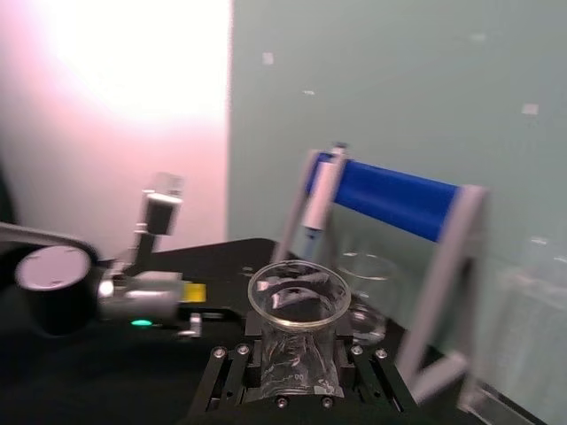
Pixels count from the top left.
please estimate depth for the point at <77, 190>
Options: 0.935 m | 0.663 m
0.935 m
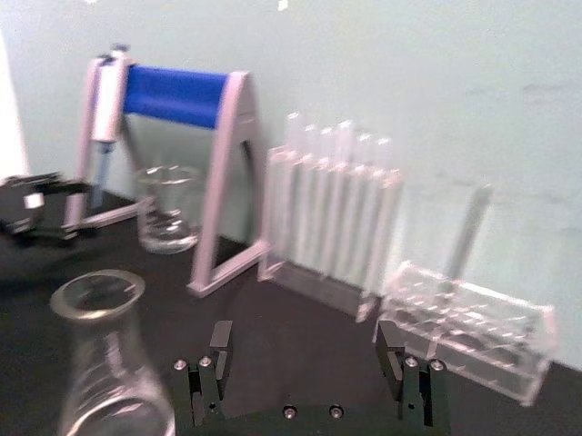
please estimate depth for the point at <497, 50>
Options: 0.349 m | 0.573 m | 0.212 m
0.349 m
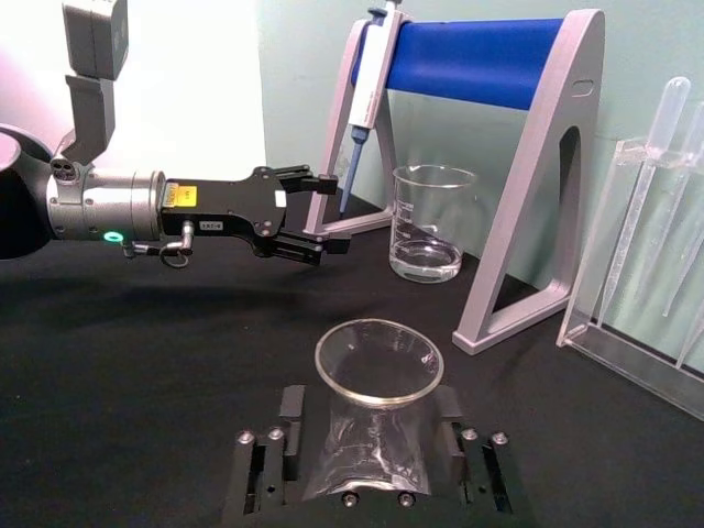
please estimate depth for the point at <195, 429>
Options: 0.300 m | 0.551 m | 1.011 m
0.300 m
